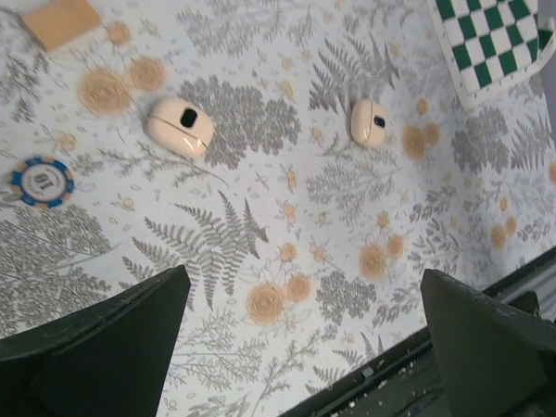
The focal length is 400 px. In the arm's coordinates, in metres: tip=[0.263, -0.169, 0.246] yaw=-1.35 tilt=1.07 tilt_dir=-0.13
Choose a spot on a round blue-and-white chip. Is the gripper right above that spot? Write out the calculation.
Round blue-and-white chip: at (43, 183)
Going straight down, the gripper lands at: (159, 269)
Offset right in the picture: about -0.090 m
Offset up in the picture: about 0.066 m
Picture right, in the arm's axes = (cos(yaw), sin(yaw)) = (cos(-1.35), sin(-1.35)) = (0.219, -0.976)
Picture up, in the arm's axes = (-sin(yaw), cos(yaw)) = (0.976, 0.219)
Move = offset right * picture right + offset up * picture up = -0.090 * (0.219, -0.976) + 0.066 * (0.976, 0.219) = (0.045, 0.102) m
Goal = tip + move = (0.263, -0.169) + (0.045, 0.102) = (0.308, -0.067) m
Length of the move = sqrt(0.045^2 + 0.102^2) = 0.111 m
Lined up (within 0.02 m)? 0.111 >= 0.02, so no
